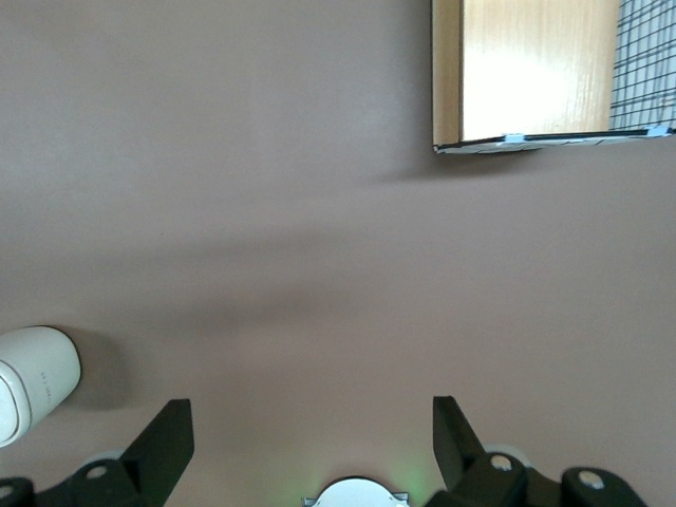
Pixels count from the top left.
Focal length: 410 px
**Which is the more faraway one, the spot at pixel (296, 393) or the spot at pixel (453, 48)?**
spot at pixel (296, 393)

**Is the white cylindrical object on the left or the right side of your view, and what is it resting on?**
It is on the left side, resting on the plain greyish-beige surface.

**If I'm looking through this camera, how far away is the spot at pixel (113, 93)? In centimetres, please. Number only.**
57.3

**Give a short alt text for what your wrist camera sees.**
Robot gripper above a mostly bare surface

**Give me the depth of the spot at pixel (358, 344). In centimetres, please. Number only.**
65.1

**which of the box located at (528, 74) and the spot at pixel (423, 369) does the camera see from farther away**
spot at pixel (423, 369)

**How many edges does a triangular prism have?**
A triangular prism has nine edges.

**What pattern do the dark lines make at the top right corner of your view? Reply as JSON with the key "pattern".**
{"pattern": "grid"}

